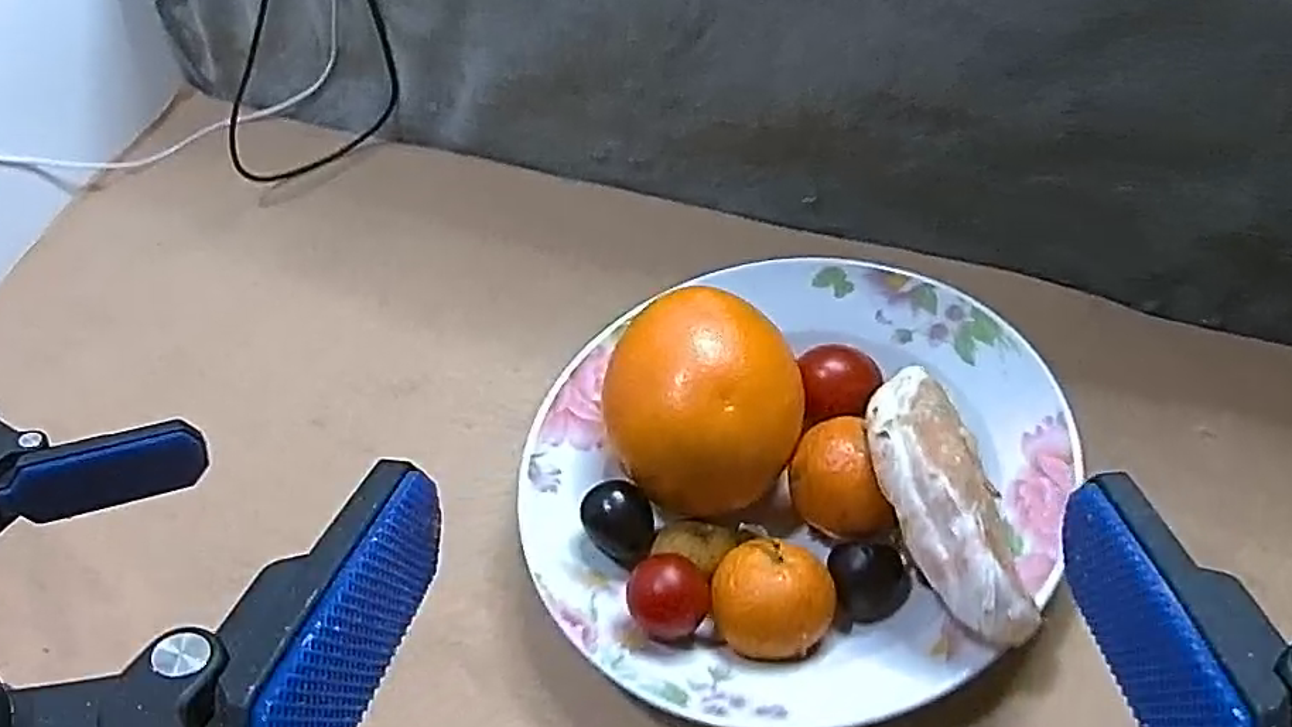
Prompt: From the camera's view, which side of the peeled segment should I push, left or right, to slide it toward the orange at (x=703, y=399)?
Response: right

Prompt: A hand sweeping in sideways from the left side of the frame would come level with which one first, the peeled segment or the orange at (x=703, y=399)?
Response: the orange

